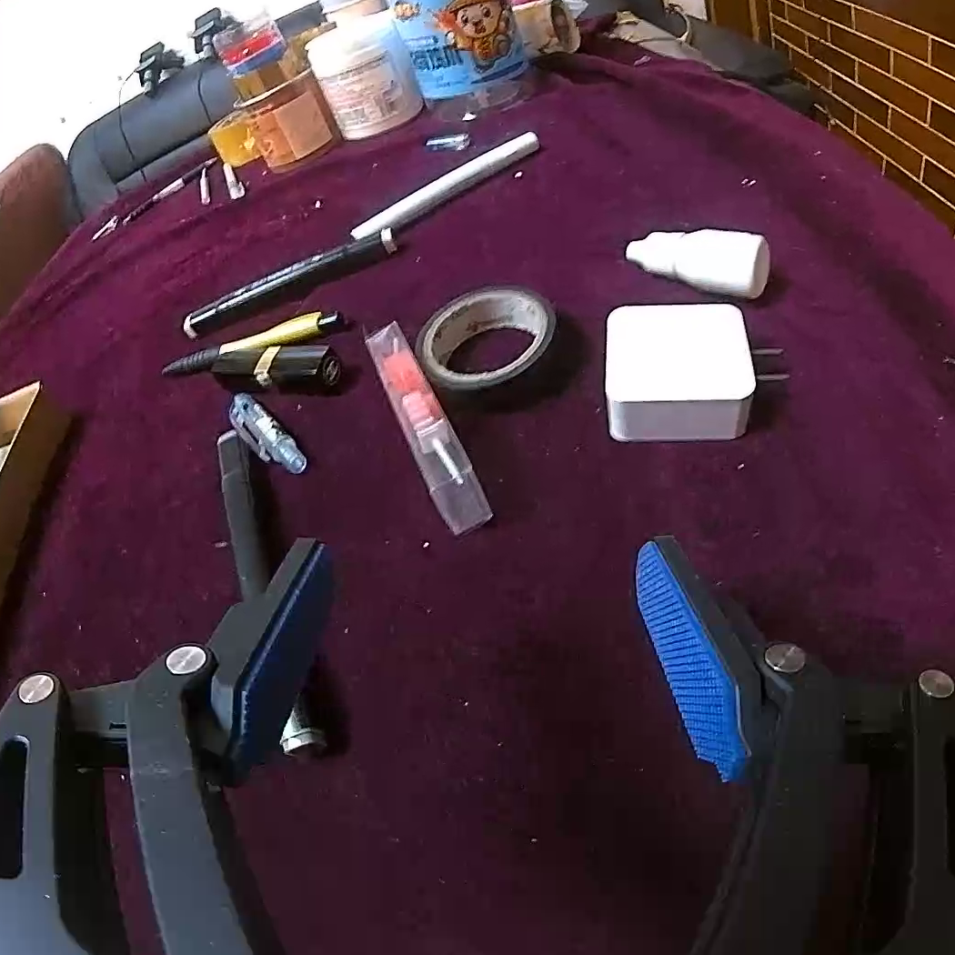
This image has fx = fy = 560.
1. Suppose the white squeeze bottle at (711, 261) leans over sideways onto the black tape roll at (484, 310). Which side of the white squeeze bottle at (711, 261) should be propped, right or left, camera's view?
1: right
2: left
2: left
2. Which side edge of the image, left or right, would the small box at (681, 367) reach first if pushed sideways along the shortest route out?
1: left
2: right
2: right
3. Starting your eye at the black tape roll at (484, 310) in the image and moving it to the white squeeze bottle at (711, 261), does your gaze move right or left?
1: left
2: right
2: right
